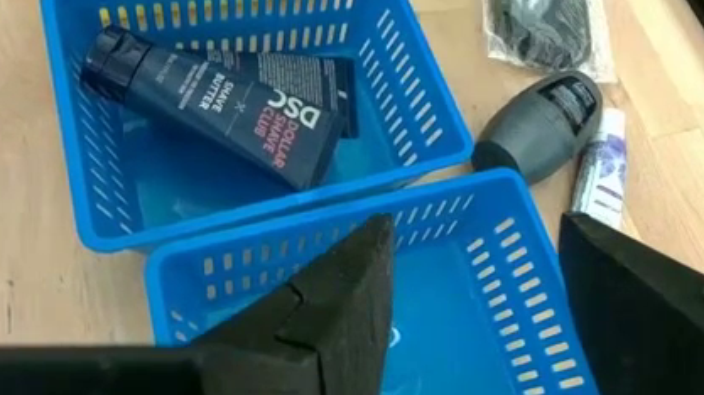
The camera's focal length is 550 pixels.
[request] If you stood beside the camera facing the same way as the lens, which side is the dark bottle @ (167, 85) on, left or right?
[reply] Left
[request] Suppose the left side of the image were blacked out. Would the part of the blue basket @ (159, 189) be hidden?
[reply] Yes
